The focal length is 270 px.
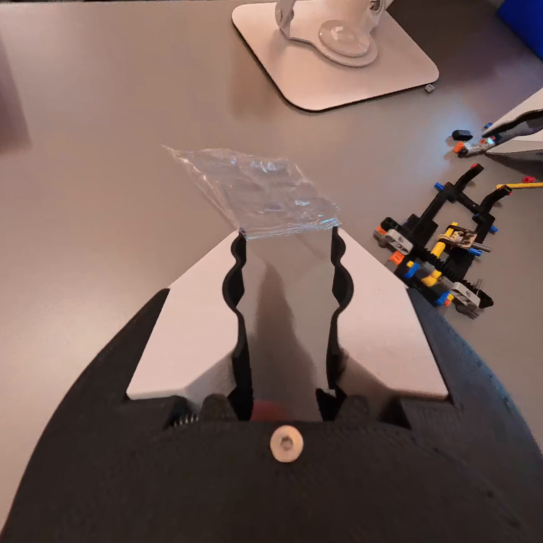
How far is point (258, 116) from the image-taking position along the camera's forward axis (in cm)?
24.5

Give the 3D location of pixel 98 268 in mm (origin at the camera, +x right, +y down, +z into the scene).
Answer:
(-111, -3, 181)

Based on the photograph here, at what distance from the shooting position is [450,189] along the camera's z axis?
241 mm

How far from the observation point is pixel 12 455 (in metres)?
0.146

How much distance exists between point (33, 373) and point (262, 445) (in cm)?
16.8

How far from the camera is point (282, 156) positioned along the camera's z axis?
234 millimetres

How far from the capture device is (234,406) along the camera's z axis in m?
0.165

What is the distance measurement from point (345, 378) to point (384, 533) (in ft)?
0.106

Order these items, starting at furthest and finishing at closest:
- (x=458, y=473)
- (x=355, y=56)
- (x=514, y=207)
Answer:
(x=355, y=56)
(x=514, y=207)
(x=458, y=473)

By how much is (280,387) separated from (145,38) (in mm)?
335

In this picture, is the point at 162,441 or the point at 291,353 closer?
the point at 162,441

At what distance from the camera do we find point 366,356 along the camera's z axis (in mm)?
69

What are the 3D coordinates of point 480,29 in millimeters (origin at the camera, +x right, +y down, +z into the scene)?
(328, -378, 374)

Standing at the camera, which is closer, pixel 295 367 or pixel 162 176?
pixel 295 367

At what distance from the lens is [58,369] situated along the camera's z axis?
0.160 meters

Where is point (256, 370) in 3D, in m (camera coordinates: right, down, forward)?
(-0.008, 0.062, 0.174)

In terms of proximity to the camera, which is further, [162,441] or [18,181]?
[18,181]

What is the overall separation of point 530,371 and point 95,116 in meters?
0.400

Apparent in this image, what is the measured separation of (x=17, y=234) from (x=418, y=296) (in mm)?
233

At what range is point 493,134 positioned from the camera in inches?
10.71

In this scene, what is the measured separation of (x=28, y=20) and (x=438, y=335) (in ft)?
1.289

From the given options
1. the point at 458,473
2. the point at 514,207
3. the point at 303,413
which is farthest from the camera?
the point at 514,207

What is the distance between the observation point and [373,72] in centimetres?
29.0
